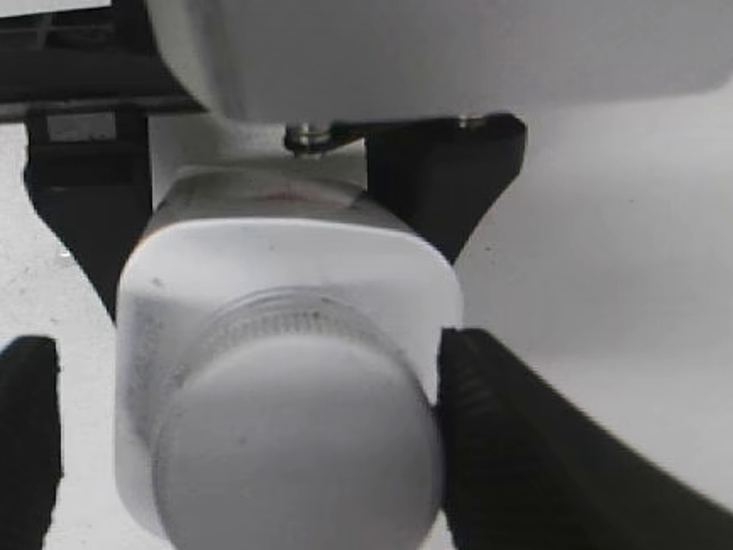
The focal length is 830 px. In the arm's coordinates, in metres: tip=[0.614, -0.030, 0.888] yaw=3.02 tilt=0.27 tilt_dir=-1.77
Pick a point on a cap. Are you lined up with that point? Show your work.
Cap: pixel (295, 481)
Spot straight below the gripper: (250, 396)
Error right in the picture ≈ 0.005 m
Error up in the picture ≈ -0.005 m
Picture right, in the arm's axes = (cos(yaw), sin(yaw)) = (cos(3.02), sin(3.02)) = (-0.993, 0.121)
Picture up, in the arm's axes = (-sin(yaw), cos(yaw)) = (-0.121, -0.993)
Move = error right × picture right + error up × picture up = 0.005 × (-0.993, 0.121) + (-0.005) × (-0.121, -0.993) = (-0.004, 0.006) m
Goal = tip + move = (0.614, -0.030) + (-0.004, 0.006) = (0.610, -0.024) m
Distance to move = √((-0.004)² + 0.006²) = 0.007 m
Lined up (within 0.02 m)? 0.007 < 0.02, so yes
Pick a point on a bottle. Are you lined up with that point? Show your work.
Bottle: pixel (288, 271)
Spot straight below the gripper: (250, 396)
Error right in the picture ≈ 0.006 m
Error up in the picture ≈ 0.016 m
Picture right, in the arm's axes = (cos(yaw), sin(yaw)) = (cos(3.02), sin(3.02)) = (-0.993, 0.121)
Picture up, in the arm's axes = (-sin(yaw), cos(yaw)) = (-0.121, -0.993)
Move = error right × picture right + error up × picture up = 0.006 × (-0.993, 0.121) + 0.016 × (-0.121, -0.993) = (-0.008, -0.015) m
Goal = tip + move = (0.614, -0.030) + (-0.008, -0.015) = (0.606, -0.045) m
Distance to move = √((-0.008)² + (-0.015)²) = 0.017 m
Lined up (within 0.02 m)? 0.017 < 0.02, so yes
